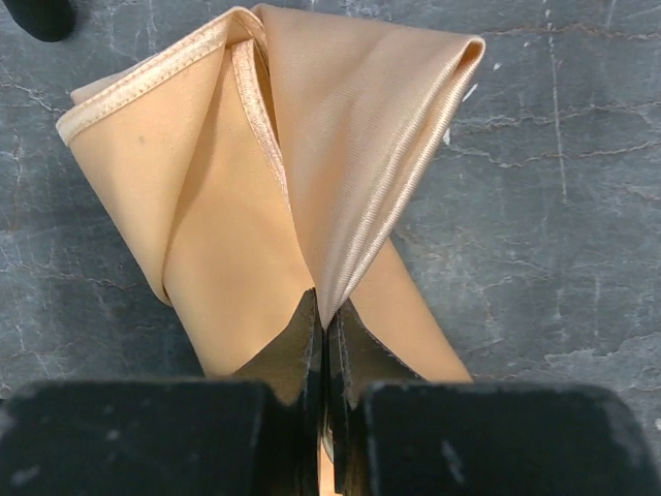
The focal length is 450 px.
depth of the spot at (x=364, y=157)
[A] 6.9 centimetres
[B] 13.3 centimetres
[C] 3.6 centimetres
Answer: B
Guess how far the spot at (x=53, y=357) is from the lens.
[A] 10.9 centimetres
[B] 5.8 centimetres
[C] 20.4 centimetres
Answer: C
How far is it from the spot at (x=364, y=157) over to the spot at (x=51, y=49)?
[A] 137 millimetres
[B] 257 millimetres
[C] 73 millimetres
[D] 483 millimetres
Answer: A
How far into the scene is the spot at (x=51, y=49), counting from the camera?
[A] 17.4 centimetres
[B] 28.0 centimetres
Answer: A
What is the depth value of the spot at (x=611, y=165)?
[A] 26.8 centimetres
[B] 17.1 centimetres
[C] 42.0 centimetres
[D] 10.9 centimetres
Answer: B
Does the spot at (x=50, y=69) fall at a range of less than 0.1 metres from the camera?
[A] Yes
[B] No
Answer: B
